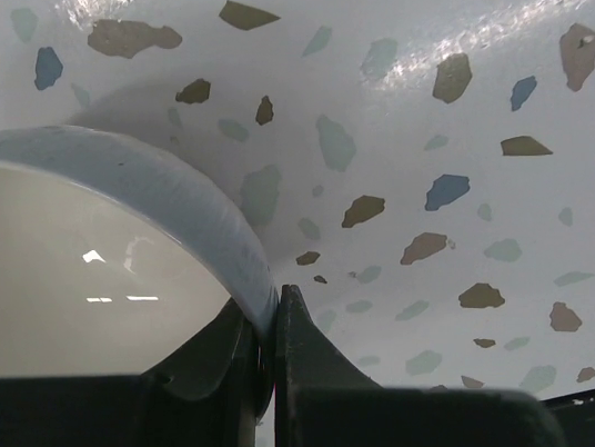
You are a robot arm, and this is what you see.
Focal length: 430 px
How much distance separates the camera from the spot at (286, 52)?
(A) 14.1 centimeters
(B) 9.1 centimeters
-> (A)
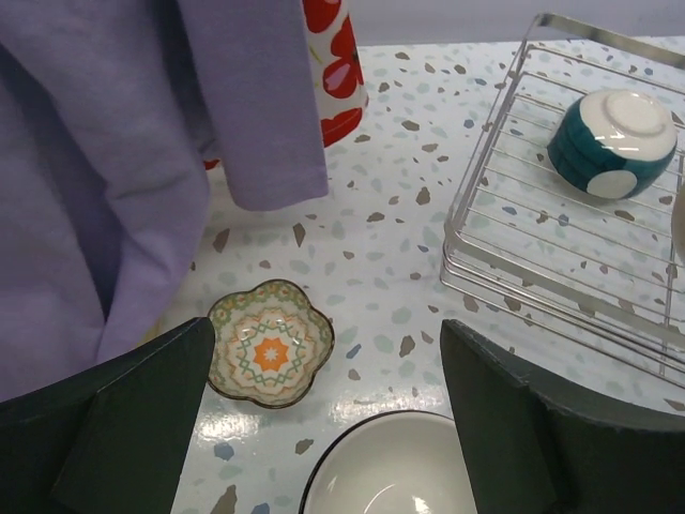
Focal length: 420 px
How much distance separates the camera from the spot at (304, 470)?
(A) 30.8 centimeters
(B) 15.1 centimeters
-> (A)
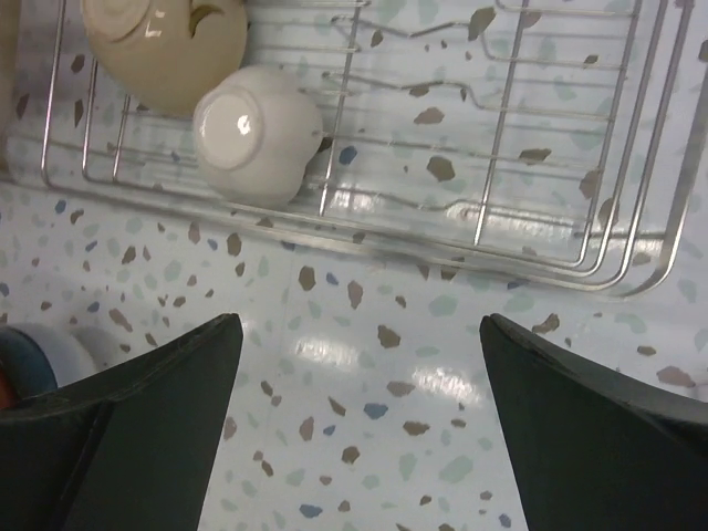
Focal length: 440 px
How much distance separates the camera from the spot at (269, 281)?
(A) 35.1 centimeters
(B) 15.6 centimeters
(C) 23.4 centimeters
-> (A)
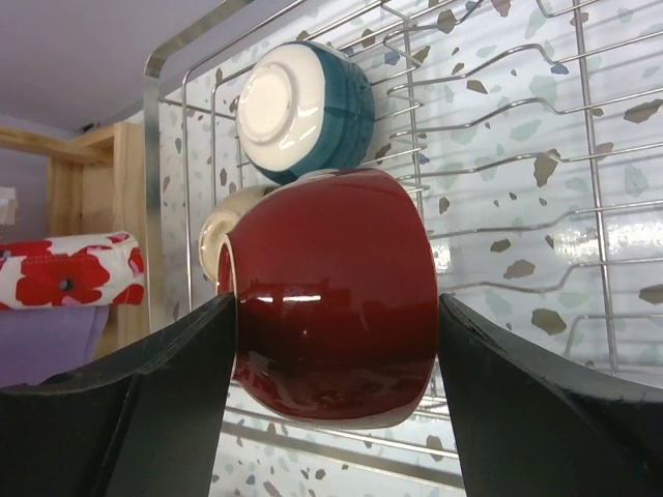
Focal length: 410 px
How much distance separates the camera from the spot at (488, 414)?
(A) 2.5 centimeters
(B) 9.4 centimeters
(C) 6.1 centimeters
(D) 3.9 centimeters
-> (B)
